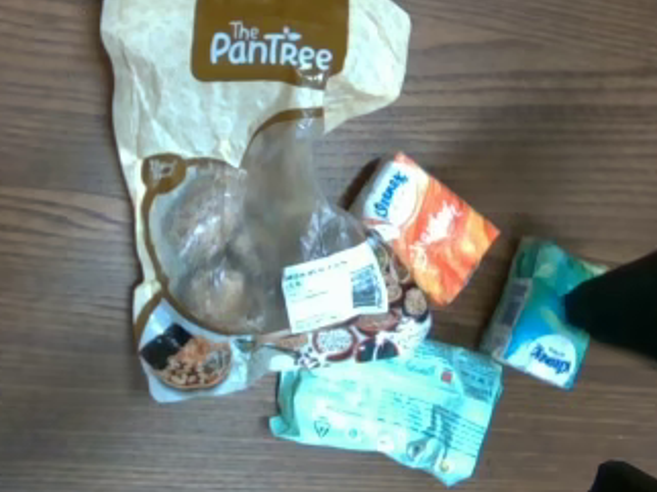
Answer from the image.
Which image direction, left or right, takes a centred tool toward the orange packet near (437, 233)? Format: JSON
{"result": "right"}

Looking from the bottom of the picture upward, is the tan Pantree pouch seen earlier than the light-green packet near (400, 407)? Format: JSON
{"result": "no"}

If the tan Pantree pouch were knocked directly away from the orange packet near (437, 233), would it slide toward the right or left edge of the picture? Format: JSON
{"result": "left"}

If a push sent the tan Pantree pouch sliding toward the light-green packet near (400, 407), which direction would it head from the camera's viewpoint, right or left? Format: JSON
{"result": "right"}

